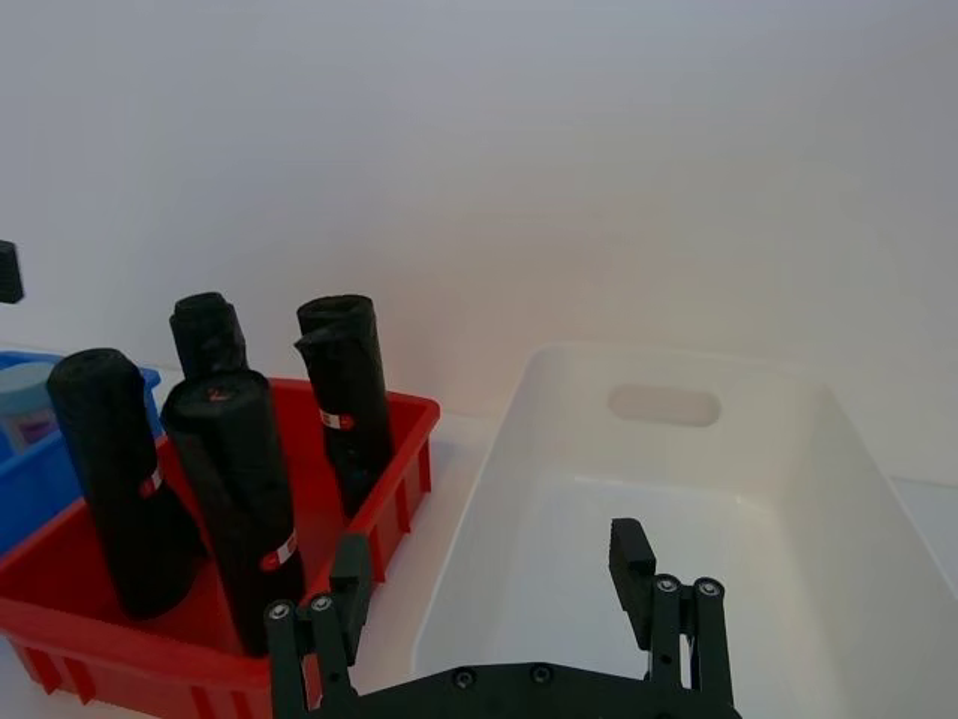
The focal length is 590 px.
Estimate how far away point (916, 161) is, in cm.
37.4
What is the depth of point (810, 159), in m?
0.390
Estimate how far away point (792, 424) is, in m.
0.394
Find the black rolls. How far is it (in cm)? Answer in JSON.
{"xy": [241, 496], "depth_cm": 27.4}
